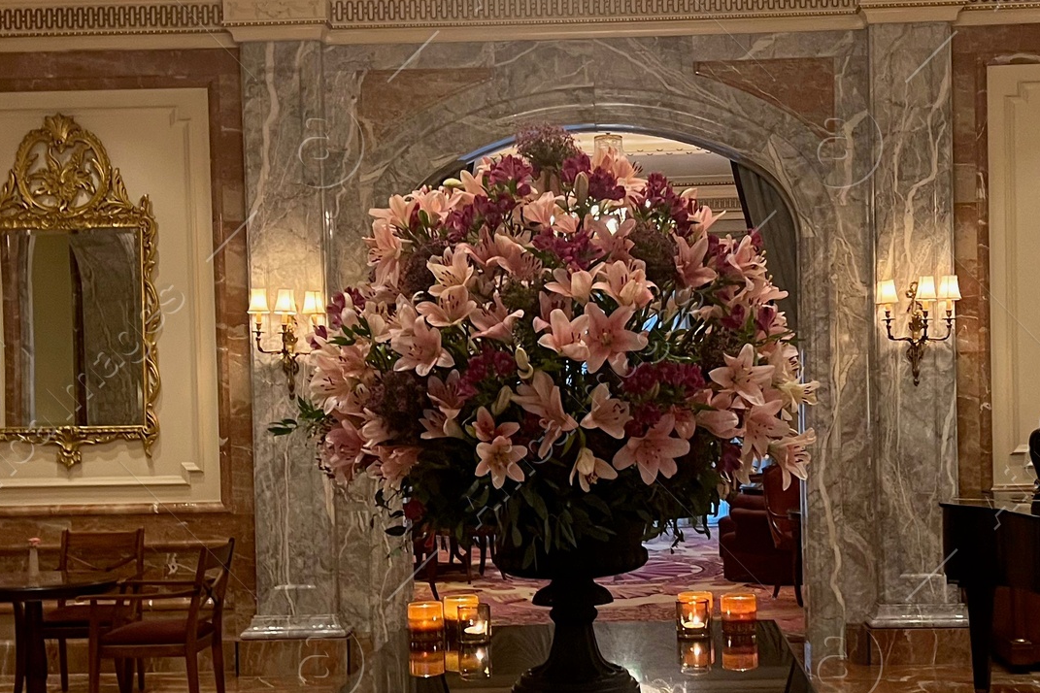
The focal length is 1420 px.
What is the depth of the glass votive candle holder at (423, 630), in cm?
358.0
